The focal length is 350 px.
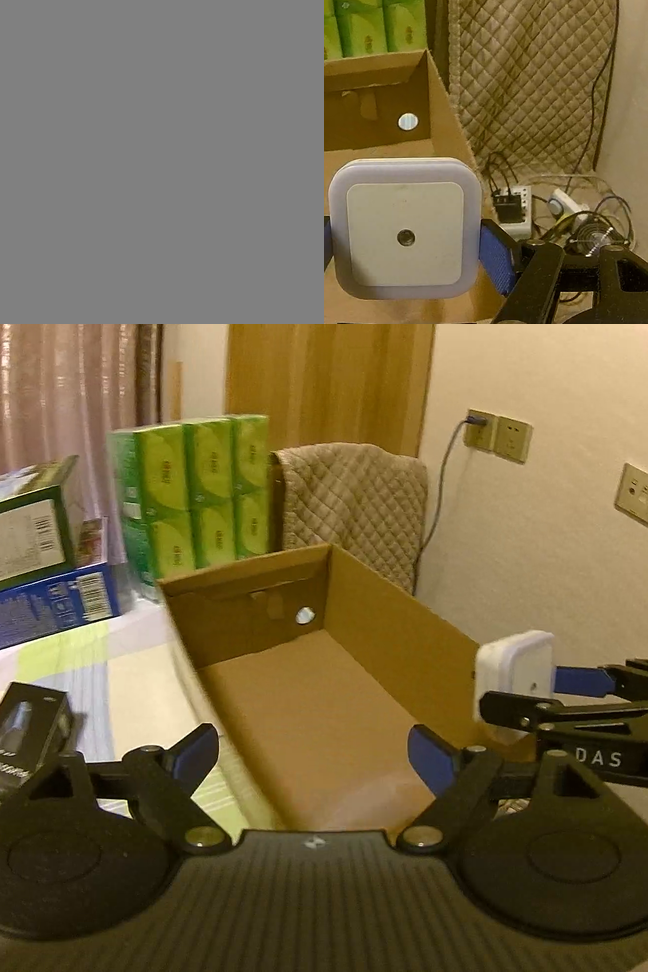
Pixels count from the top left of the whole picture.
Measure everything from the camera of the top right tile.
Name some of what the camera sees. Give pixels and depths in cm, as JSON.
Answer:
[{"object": "white square plug-in night light", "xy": [405, 230], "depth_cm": 13.2}]

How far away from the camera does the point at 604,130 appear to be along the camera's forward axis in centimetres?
91.5

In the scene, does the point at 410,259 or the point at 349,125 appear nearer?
the point at 410,259

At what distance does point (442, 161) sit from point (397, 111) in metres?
0.329

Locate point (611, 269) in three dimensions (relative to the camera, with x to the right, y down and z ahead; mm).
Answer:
(32, 26, 84)

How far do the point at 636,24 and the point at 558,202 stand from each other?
0.437m

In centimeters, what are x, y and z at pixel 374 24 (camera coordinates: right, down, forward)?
(-18.5, -23.7, 56.3)

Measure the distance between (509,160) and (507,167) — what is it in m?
0.019

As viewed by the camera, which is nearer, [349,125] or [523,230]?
[349,125]

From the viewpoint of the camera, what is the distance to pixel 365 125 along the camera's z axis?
0.439 meters

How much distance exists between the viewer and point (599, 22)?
75.2cm

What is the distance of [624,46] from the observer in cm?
77.5

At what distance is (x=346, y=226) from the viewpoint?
0.126m

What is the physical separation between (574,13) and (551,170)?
1.284 feet

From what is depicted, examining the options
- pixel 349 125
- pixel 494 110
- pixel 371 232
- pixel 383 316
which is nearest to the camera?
pixel 371 232

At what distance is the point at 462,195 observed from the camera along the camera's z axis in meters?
0.134

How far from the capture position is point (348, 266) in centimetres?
12.7

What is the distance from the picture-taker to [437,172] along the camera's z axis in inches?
5.16
